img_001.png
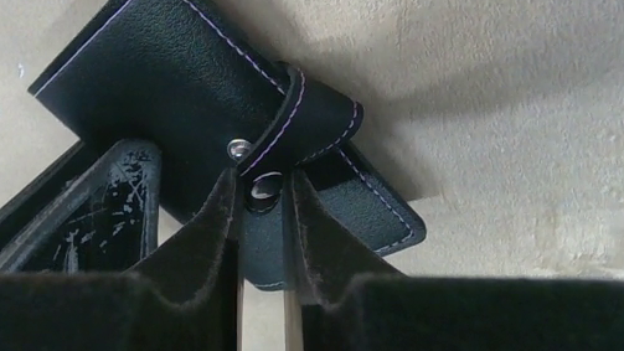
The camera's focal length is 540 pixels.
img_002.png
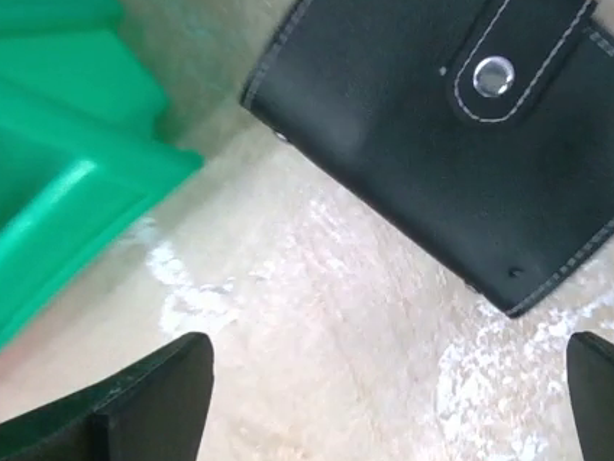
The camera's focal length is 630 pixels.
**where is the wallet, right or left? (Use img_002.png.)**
right

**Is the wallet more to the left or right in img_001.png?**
left

